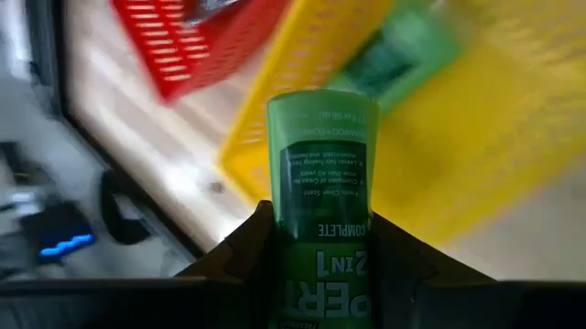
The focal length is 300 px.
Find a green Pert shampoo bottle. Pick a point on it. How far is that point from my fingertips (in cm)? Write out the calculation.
Where the fingertips would meet: at (322, 219), depth: about 11.0 cm
Green Pert shampoo bottle: at (322, 120), depth: about 7.4 cm
Ahead = object depth - fingertip depth = 7.4 - 11.0 = -3.6 cm
Right of the fingertips: about -0.3 cm
Down from the fingertips: about -3.1 cm
Straight-line distance = sqrt(ahead^2 + right^2 + down^2) = sqrt((-3.6)^2 + (-0.3)^2 + (-3.1)^2) = 4.8 cm
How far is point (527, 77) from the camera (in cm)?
12.8
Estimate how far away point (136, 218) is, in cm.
37.2
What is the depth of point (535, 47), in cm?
12.6
